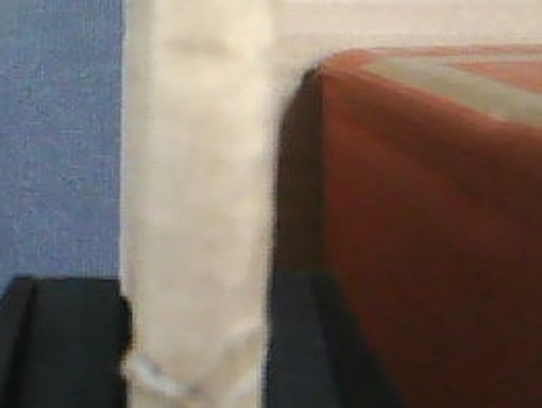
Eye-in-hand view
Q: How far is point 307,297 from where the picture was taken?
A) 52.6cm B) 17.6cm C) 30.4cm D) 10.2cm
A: D) 10.2cm
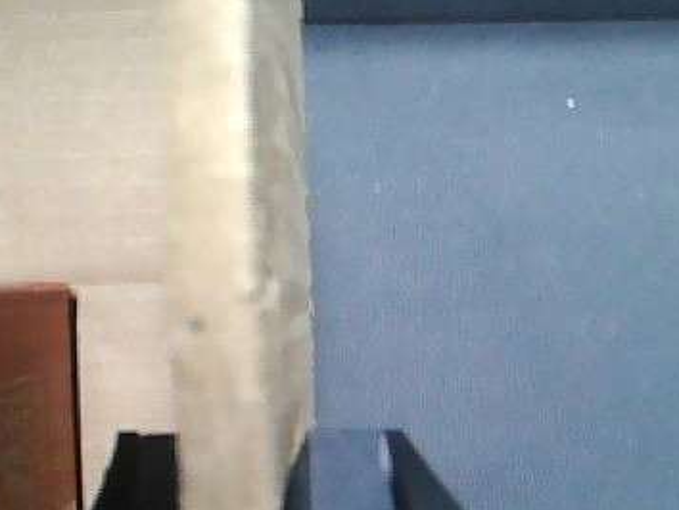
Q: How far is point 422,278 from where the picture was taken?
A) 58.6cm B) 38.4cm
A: A) 58.6cm
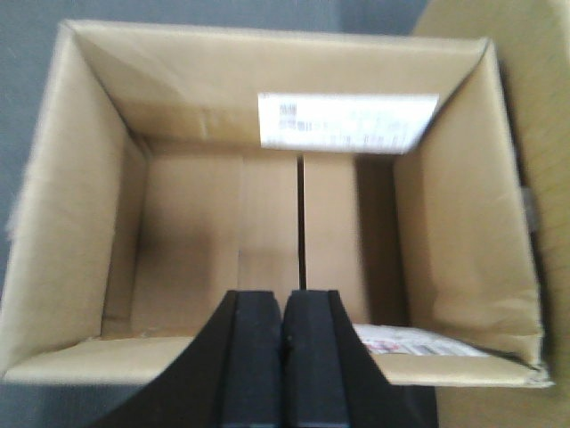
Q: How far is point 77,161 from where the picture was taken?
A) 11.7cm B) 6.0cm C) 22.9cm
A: C) 22.9cm
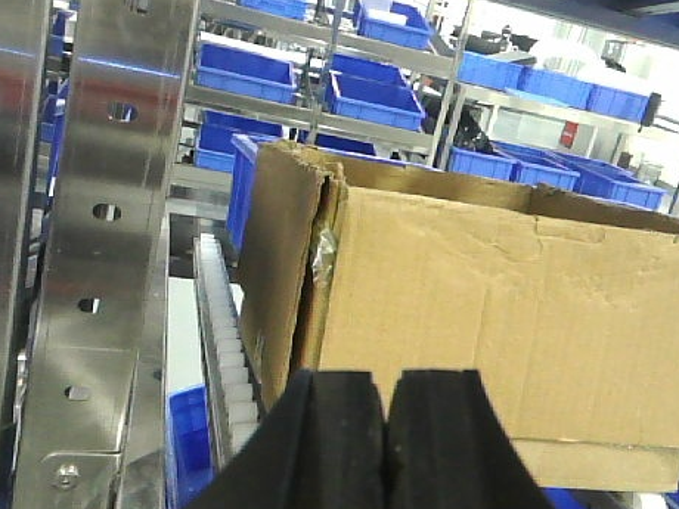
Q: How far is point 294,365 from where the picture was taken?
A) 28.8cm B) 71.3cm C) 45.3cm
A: C) 45.3cm
